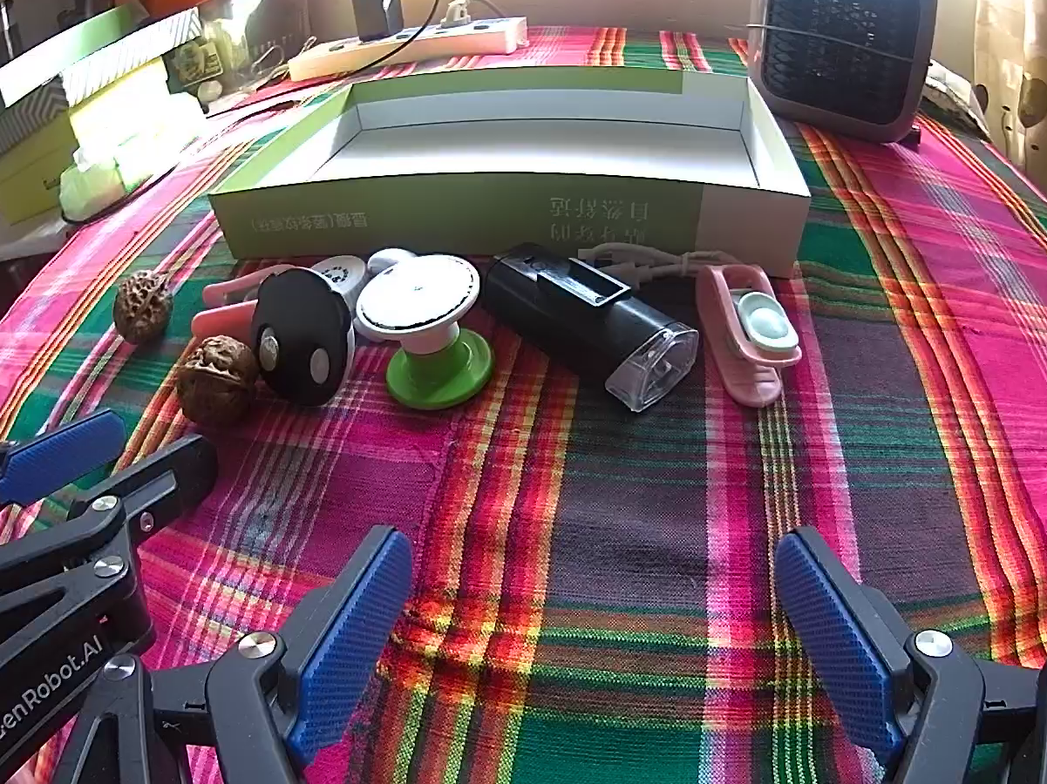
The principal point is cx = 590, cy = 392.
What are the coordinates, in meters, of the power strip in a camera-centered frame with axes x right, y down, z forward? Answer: (-0.164, -0.330, 0.419)
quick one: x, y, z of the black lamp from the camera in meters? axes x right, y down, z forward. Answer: (-0.001, -0.020, 0.143)
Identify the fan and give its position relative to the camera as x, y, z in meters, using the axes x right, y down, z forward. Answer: (0.154, -0.210, 0.241)
